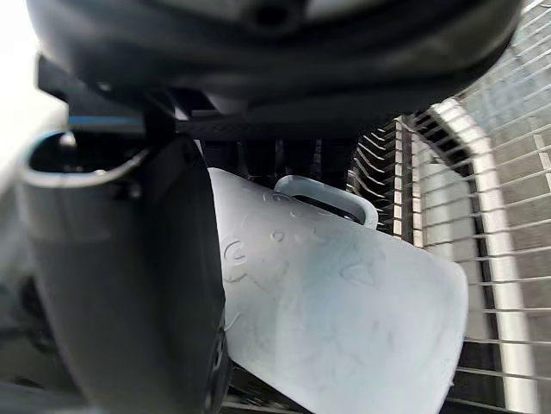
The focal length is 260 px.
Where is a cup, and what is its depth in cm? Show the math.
Pixel: (344, 311)
Opposite edges: (285, 395), (350, 221)
Size in the image = sqrt((350 - 285)**2 + (395 - 221)**2) = 186 px
True size ~ 5.7 cm
Distance from the camera = focal length * true size / size in the image = 260 * 5.7 / 186 = 8.0 cm
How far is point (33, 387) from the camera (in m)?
0.095
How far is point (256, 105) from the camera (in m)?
0.053
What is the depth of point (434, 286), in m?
0.078
